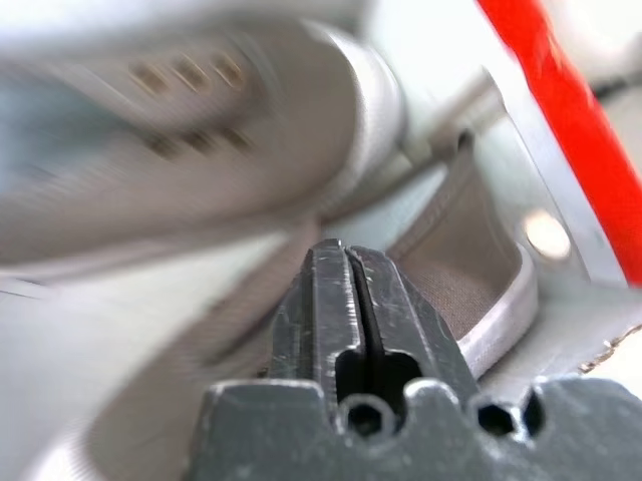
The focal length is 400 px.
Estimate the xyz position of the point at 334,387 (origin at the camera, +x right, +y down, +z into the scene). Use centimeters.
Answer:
(0.3, 2.1, 5.6)

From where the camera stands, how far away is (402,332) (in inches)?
2.53

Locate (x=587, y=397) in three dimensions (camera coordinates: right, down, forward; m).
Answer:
(0.036, 0.021, 0.051)

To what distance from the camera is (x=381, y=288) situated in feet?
0.240

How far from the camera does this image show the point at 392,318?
0.219 feet

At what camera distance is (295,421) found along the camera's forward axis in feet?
0.158

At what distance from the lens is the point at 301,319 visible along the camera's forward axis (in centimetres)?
6.7

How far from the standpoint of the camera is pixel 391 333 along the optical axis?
6.4cm

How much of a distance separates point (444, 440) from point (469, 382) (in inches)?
0.58

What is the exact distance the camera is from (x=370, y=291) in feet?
0.237

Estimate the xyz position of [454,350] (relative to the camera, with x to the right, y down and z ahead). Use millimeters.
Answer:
(23, 18, 64)

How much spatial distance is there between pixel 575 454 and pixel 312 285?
0.044 metres

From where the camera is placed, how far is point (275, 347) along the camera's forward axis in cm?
6.6

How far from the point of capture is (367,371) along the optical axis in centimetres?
6.4
